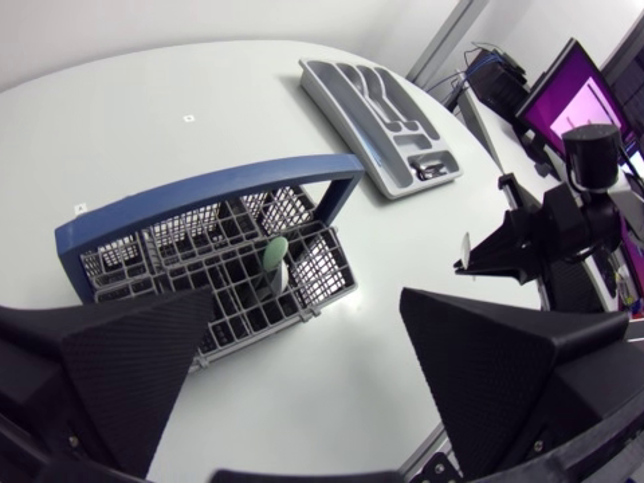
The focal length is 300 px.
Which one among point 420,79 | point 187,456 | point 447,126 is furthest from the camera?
point 420,79

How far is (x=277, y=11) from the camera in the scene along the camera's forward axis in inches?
24.04

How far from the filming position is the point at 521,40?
4.621 feet

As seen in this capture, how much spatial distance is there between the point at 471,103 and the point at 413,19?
437mm

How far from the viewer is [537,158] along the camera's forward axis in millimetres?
1122

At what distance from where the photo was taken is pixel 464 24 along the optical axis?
2.231ft

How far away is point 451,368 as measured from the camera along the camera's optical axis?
0.08 metres

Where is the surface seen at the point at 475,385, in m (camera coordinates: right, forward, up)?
(0.041, 0.067, -0.039)

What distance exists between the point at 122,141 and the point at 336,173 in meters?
0.37

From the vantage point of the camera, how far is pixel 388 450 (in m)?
0.32

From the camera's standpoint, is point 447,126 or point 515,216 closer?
point 515,216

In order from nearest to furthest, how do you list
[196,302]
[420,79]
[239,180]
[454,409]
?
[454,409], [196,302], [239,180], [420,79]

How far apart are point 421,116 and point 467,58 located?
116.3cm

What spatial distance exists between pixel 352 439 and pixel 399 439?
71mm

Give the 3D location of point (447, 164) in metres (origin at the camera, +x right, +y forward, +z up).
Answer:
(0.302, 0.667, 0.179)

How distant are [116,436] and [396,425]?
38.2 cm

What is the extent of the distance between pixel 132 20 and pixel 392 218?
0.66m

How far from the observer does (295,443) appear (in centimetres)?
28.8

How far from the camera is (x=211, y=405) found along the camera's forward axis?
0.901ft

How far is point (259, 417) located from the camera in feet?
0.95

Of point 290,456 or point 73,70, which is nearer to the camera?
point 290,456

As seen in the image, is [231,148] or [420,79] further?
[420,79]

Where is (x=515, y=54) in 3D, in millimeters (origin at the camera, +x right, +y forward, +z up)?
(1375, 1493, 1253)
